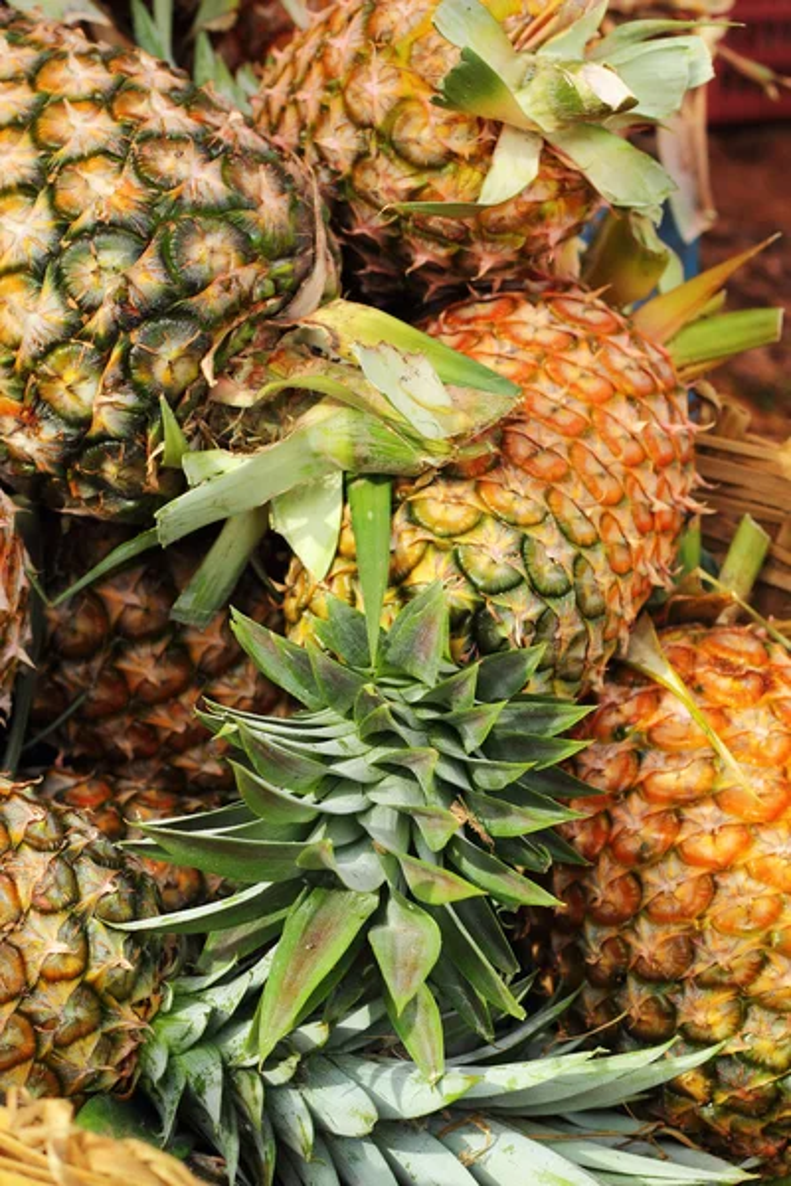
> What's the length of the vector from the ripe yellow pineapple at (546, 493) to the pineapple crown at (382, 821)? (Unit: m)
About 0.141 meters.
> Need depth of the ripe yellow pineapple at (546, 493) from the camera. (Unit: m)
About 0.698 meters.
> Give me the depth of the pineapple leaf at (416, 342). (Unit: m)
About 0.709 meters.
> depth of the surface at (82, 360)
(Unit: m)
About 0.679 meters.
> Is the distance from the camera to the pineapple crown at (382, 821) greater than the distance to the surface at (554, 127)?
No.
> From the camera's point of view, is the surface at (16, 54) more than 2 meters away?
No.
